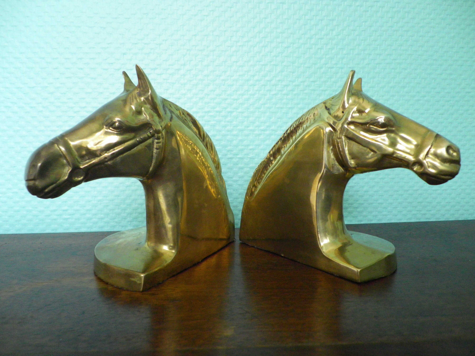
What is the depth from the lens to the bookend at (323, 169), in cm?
35.1
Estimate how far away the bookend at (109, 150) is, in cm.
33.2
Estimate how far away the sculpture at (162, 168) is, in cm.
33.2
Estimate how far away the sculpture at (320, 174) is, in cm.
35.1
